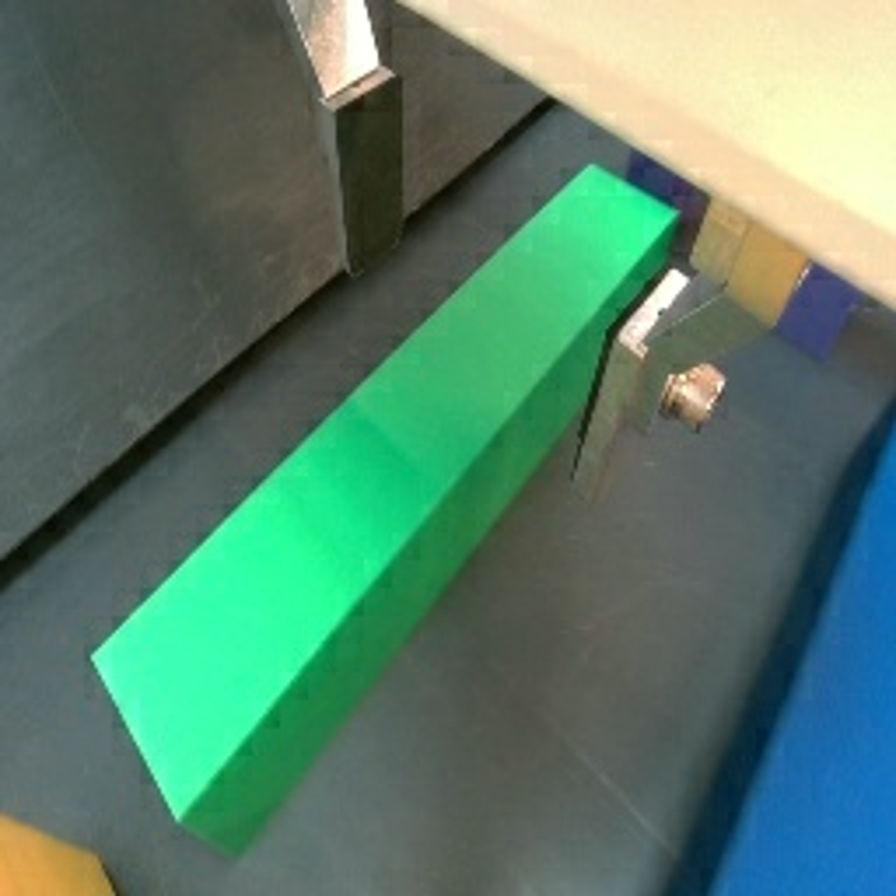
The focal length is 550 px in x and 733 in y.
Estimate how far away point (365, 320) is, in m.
0.221
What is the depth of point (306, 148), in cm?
21.5
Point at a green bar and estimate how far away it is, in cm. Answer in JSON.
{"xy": [232, 680], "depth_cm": 11.7}
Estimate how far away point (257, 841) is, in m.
0.134
